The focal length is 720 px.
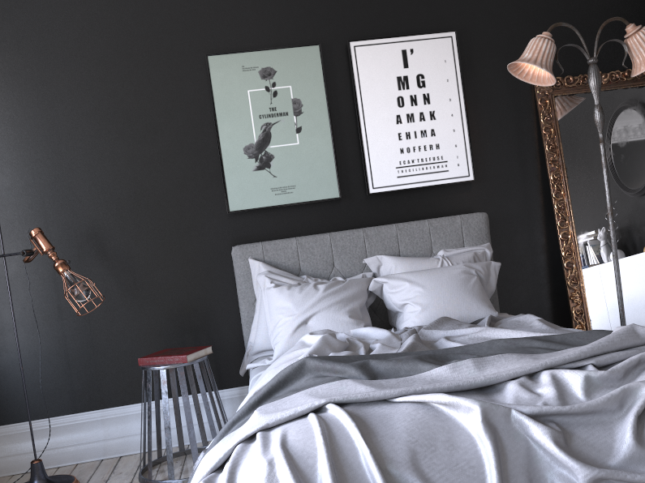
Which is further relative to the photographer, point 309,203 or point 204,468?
point 309,203

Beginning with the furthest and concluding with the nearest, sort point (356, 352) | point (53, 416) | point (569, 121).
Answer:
point (569, 121) > point (53, 416) > point (356, 352)

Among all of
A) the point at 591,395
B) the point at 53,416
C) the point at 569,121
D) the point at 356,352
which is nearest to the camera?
the point at 591,395

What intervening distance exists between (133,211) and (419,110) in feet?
6.84

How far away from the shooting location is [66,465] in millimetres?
4802

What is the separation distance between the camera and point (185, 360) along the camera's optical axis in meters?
4.16

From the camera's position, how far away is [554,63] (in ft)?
17.0

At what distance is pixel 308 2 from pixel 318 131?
899 mm

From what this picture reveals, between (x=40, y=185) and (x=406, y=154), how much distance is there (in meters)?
2.47

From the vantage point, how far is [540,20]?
17.0ft

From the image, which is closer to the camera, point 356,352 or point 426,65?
point 356,352

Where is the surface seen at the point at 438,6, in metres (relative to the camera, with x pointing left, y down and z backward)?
(-0.82, -1.66, -5.10)

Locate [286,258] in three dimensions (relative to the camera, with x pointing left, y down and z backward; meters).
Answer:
(0.24, 0.12, -4.82)

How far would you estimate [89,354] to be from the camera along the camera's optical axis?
4857mm

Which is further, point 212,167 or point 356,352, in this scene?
point 212,167

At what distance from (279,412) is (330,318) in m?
1.62

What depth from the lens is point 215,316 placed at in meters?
4.94

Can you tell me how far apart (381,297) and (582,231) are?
1.63 m

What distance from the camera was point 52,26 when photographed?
4.82m

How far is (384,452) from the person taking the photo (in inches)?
92.7

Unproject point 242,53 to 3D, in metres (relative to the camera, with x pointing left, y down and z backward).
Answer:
(0.53, -1.27, -4.90)

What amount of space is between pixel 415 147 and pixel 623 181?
155 centimetres

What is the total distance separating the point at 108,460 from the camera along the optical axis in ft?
15.7
